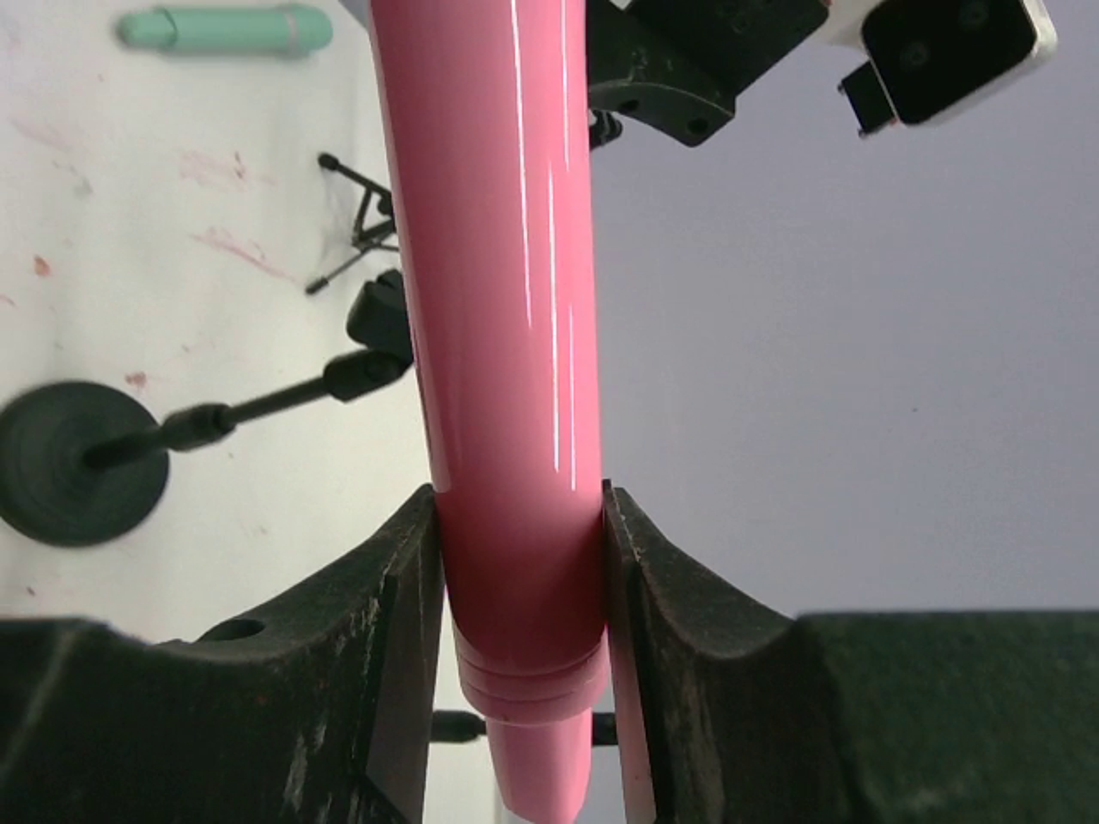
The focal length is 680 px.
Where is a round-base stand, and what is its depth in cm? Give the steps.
Pixel: (62, 502)
Endpoints: (85, 383), (85, 546)
Size in pixels = 546 - 383 = 163 px
Real size ≈ 10.7 cm
Depth = focal length × real size / size in pixels = 680 × 10.7 / 163 = 44.6 cm
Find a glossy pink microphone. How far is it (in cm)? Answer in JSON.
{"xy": [483, 78], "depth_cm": 9.7}
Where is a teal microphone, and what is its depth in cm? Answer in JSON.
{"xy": [292, 30], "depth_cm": 65.5}
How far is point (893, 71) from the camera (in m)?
0.22
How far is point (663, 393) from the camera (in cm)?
83.2
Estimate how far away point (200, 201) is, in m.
0.56
